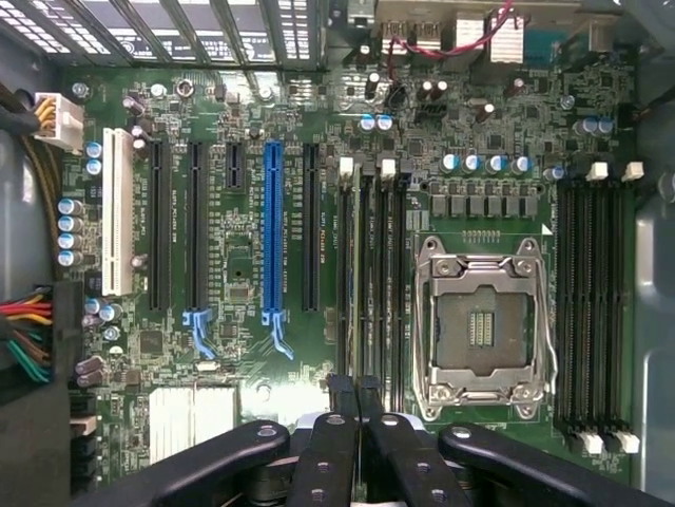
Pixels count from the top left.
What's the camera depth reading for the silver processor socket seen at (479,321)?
9.1 in.

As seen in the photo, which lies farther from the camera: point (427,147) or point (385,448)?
Point (427,147).

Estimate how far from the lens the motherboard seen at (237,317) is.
9.0 in.

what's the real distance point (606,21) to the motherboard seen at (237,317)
9.8 in.

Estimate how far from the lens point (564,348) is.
9.2 in.

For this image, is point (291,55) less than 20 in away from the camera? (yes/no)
Yes.

